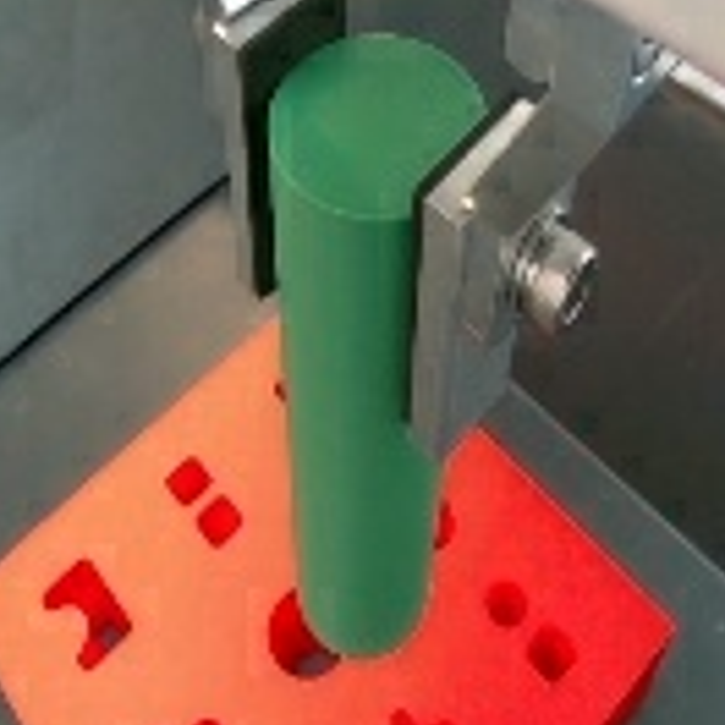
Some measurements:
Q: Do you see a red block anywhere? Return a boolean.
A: true
